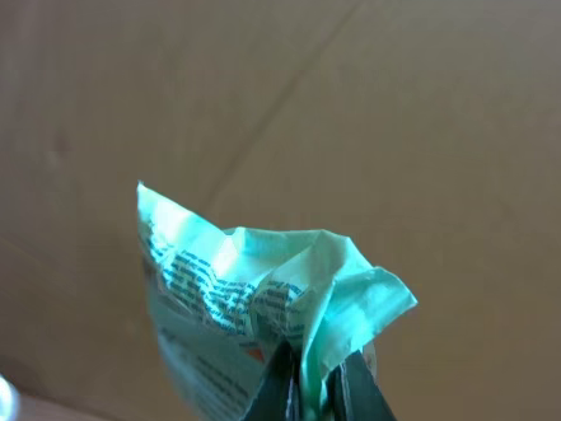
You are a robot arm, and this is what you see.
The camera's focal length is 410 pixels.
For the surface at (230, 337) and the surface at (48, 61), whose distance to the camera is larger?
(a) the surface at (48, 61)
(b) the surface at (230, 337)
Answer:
(a) the surface at (48, 61)
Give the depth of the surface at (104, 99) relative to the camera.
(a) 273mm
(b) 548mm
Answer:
(a) 273mm
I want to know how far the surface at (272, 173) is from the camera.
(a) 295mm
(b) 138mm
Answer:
(a) 295mm
